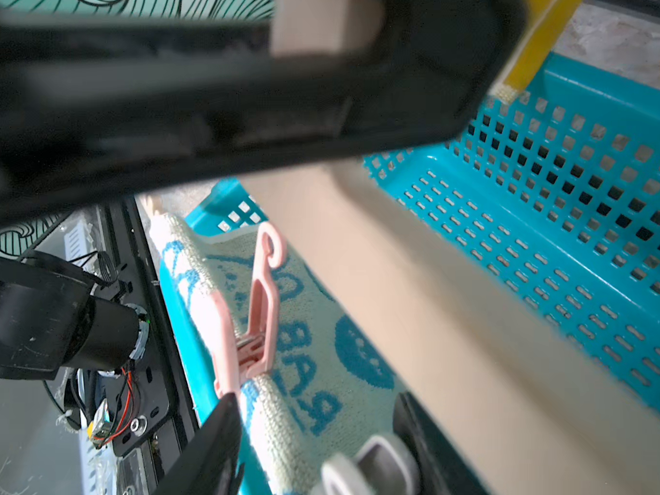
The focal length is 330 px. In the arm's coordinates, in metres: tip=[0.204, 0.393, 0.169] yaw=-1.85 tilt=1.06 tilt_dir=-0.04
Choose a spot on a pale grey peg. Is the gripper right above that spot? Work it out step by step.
Pale grey peg: at (365, 471)
Going straight down, the gripper lands at: (406, 427)
Offset right in the image ≈ 0.020 m, ignoring height (the point only appears left of the landing spot because of the viewpoint)
Offset up in the image ≈ -0.012 m
Image right, in the arm's axes = (cos(yaw), sin(yaw)) = (cos(-1.85), sin(-1.85)) = (-0.276, -0.961)
Image up, in the arm's axes = (-sin(yaw), cos(yaw)) = (0.961, -0.276)
Move = offset right · image right + offset up · image up = 0.020 · (-0.276, -0.961) + (-0.012) · (0.961, -0.276) = (-0.017, -0.016) m
Target = tip + move = (0.204, 0.393) + (-0.017, -0.016) = (0.187, 0.377) m
Distance to move = √((-0.017)² + (-0.016)²) = 0.023 m
Lined up (within 0.02 m)? 0.023 ≥ 0.02, so no
